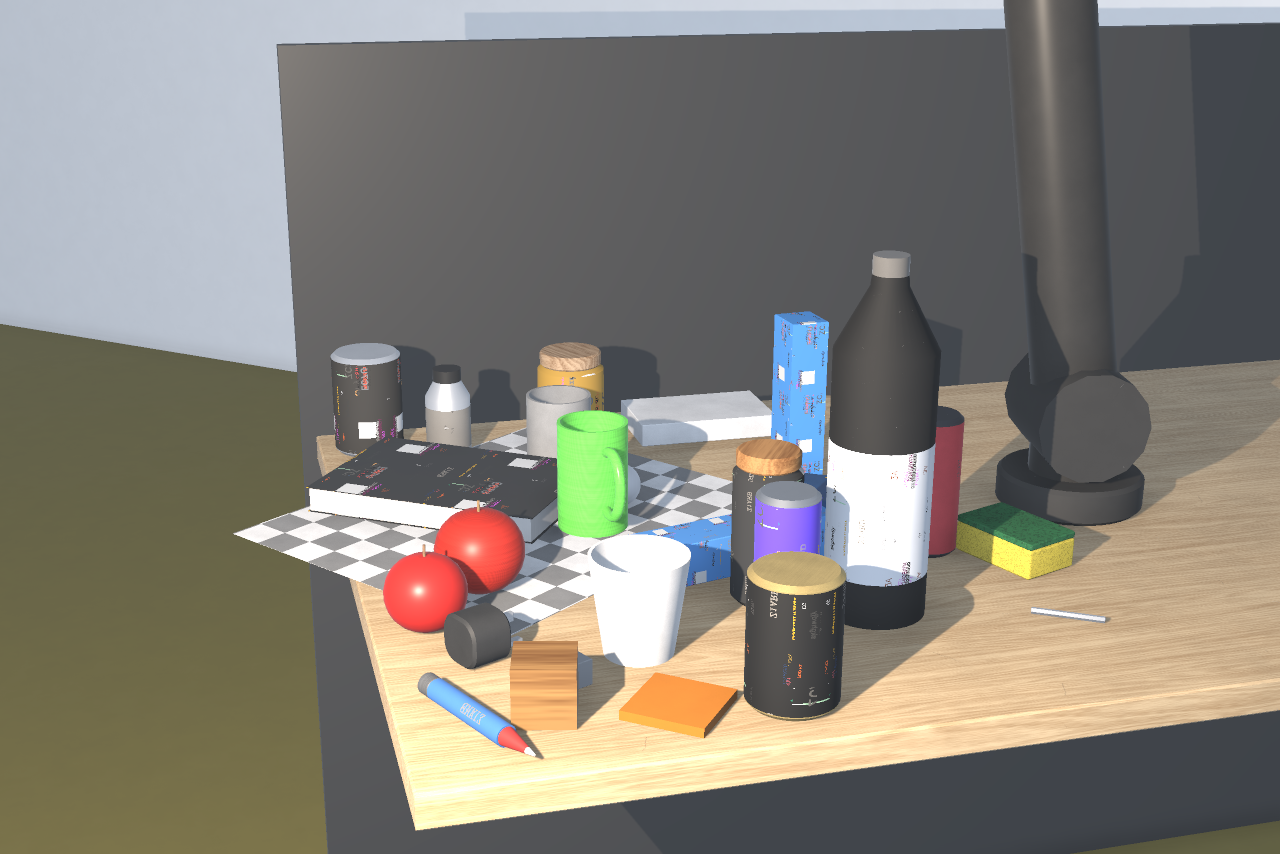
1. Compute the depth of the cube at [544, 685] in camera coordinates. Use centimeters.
123 centimeters
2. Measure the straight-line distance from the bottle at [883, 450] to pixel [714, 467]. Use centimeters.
44 centimeters
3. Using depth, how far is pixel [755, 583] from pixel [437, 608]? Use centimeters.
28 centimeters
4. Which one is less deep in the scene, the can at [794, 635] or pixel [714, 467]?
The can at [794, 635]
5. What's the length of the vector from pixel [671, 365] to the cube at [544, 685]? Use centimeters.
89 centimeters
